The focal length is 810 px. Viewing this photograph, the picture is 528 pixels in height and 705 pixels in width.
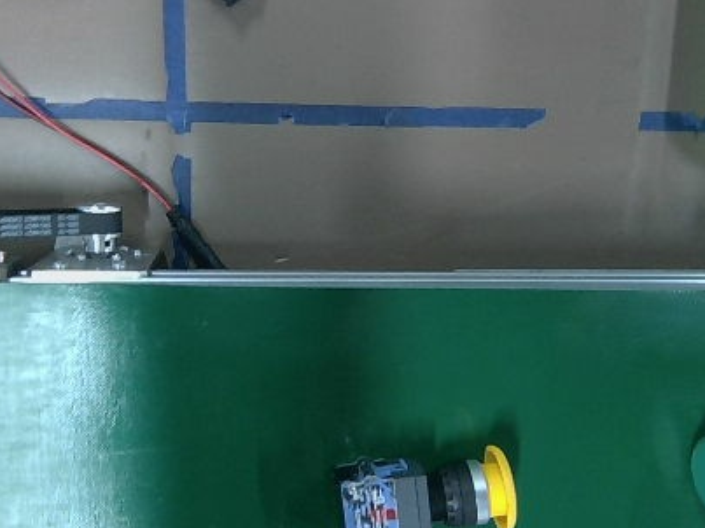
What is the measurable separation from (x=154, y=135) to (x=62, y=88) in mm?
48

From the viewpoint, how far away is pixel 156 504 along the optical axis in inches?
13.93

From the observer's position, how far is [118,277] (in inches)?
13.16

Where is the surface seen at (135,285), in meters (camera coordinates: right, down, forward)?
(-0.090, 0.009, 0.335)

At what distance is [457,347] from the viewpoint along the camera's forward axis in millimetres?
360

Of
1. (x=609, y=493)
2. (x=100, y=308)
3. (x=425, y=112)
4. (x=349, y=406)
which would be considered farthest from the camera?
(x=425, y=112)

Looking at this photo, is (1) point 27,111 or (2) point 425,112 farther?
(2) point 425,112

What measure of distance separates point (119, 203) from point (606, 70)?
10.07 inches

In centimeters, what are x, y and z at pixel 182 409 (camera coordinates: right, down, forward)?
(-7.3, 6.3, 34.8)

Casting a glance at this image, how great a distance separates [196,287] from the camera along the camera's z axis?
0.34m

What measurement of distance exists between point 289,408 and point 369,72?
17.0cm

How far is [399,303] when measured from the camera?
352 mm

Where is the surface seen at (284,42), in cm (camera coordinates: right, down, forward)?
(-3.3, -10.8, 39.7)

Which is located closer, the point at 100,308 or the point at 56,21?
the point at 100,308

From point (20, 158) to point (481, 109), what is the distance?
23.0cm

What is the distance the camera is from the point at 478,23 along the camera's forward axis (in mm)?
409

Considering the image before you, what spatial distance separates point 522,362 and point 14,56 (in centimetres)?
27.6

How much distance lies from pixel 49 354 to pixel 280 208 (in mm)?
135

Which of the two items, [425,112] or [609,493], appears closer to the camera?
[609,493]

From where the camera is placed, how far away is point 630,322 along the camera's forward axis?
370 millimetres

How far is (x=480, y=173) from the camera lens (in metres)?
0.42

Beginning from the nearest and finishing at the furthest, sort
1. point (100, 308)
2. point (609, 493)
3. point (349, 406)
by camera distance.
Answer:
point (100, 308) → point (349, 406) → point (609, 493)

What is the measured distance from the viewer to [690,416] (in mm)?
383
